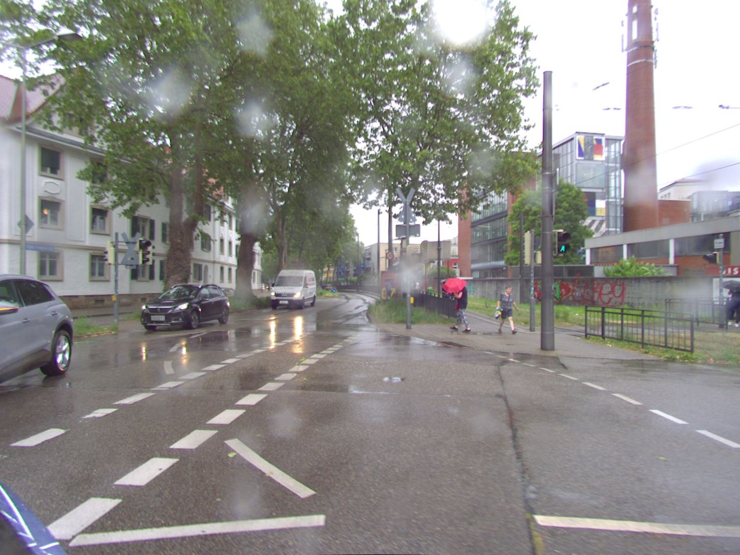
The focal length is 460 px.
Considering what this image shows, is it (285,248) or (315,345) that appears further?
(285,248)

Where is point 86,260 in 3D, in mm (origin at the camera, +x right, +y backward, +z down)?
(-17949, -29511, -1063)

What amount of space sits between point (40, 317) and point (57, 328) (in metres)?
0.45

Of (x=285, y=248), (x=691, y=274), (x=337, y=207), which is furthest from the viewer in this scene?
(x=337, y=207)

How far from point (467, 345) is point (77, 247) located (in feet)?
88.0

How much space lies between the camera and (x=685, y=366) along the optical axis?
9963 mm

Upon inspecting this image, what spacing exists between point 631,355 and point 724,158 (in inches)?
437

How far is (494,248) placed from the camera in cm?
6257

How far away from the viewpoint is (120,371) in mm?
31441

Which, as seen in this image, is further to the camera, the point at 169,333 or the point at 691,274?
the point at 691,274

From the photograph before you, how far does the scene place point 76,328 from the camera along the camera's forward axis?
27.4 feet

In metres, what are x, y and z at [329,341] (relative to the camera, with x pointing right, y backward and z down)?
(-1.11, -12.66, 1.70)

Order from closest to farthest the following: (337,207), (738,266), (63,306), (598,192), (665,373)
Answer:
(63,306)
(665,373)
(738,266)
(337,207)
(598,192)

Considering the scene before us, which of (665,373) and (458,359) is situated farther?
(458,359)

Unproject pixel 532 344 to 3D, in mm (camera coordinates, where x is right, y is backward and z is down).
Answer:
(4369, -12316, 1755)

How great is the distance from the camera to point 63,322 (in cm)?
775

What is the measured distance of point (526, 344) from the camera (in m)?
12.5

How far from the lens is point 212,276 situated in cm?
4742

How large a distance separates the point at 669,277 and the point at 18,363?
25583mm

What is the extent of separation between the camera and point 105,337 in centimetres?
1495

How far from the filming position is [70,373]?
7878mm

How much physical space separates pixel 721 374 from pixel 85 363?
13.0m

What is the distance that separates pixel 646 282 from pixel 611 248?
10.8 meters
